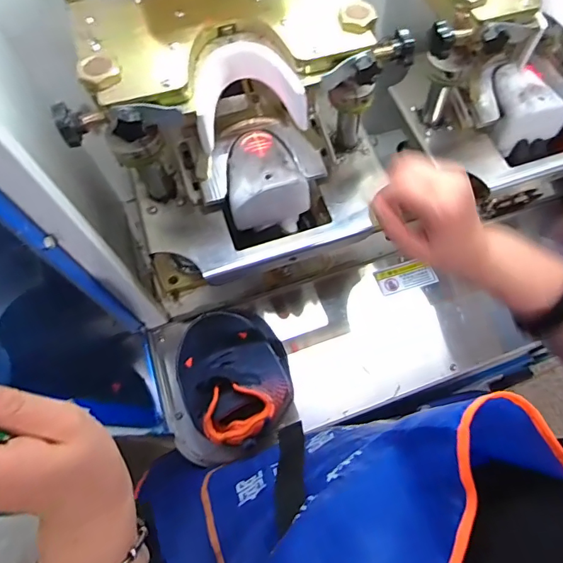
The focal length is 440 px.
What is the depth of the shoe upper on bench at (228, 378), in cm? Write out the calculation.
Edges: (234, 310), (234, 447)
Actual span ≈ 18.1 cm
Span in the image = 447 - 310 = 137 px
Depth = focal length × actual span / span in the image = 440 × 18.1 / 137 = 58.1 cm
